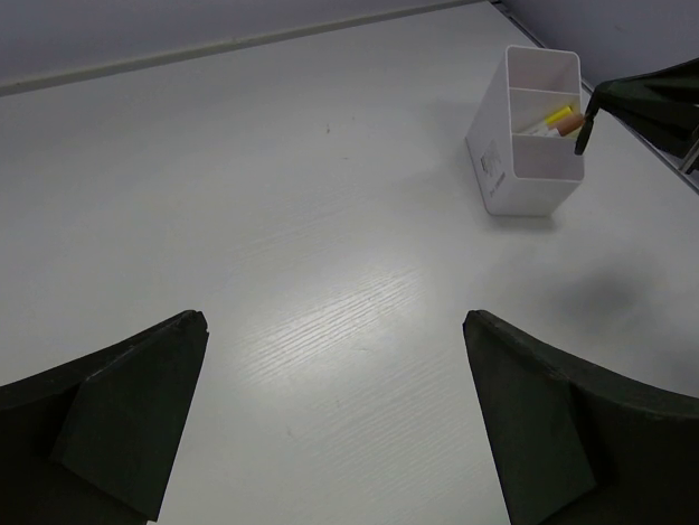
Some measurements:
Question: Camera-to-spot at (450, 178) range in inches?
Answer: 22.3

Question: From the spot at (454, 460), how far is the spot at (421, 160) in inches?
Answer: 14.3

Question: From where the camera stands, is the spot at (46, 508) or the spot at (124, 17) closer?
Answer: spot at (46, 508)

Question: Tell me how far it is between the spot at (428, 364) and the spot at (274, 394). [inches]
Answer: 6.0

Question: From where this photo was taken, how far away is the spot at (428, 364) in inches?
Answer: 17.0

